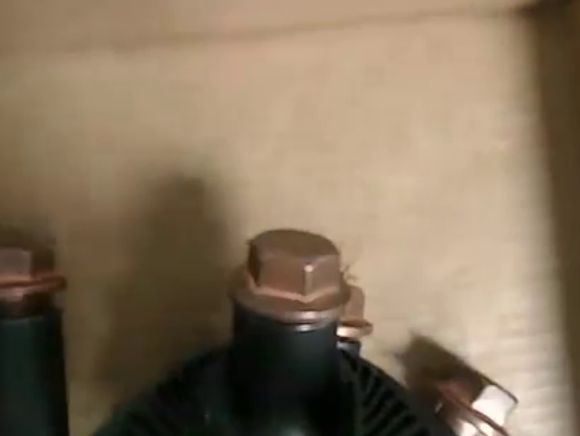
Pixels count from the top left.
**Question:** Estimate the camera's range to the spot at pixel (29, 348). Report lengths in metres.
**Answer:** 0.133 m

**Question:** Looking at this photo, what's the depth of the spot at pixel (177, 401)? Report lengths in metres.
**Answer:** 0.106 m

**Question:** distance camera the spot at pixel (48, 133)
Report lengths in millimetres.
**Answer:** 145 mm

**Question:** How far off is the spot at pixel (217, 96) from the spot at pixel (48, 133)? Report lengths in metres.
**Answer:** 0.038 m

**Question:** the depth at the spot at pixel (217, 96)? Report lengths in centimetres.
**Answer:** 14.8 cm

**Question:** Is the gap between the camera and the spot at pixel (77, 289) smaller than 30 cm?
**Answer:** yes

